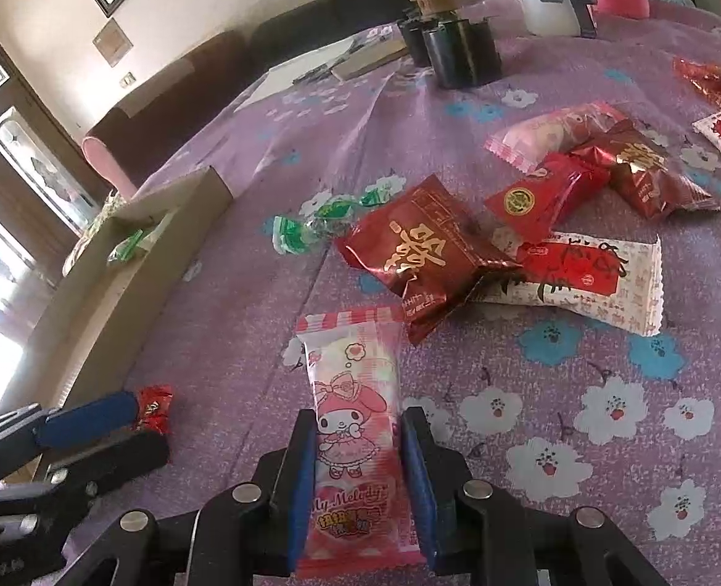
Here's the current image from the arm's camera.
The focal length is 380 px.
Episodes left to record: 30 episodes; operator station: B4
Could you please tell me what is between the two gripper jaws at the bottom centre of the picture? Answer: A pink cartoon-printed snack packet
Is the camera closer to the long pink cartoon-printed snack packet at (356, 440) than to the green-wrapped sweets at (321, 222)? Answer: Yep.
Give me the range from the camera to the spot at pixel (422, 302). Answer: From the viewpoint of this photo, the spot at pixel (422, 302) is 0.141 m away.
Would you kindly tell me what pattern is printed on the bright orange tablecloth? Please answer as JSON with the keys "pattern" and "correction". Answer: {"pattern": "flowers", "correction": "The tablecloth is purple, not bright orange."}
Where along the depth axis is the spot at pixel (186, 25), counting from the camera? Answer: The spot at pixel (186, 25) sits 1.604 m from the camera.
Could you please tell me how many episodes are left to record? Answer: 30 episodes
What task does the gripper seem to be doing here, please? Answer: It seems to be picking up one of the wrapped treats from the table.
